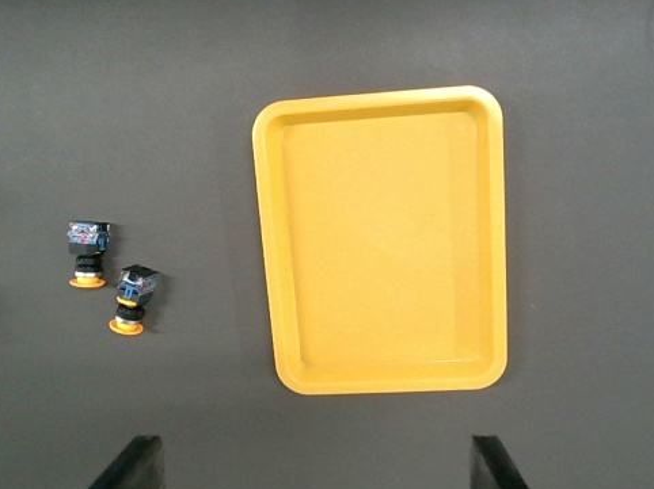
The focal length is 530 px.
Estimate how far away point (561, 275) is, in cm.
59.1
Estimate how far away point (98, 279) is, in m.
0.63
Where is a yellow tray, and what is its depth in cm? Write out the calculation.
Position in the image: (383, 241)
Edges: (376, 93), (386, 391)
Size in pixels = sqrt((386 - 376)^2 + (391 - 93)^2) = 298 px
Real size ≈ 33.2 cm
Distance from the camera = focal length * real size / size in pixels = 530 * 33.2 / 298 = 59.0 cm
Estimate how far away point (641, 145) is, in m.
0.56
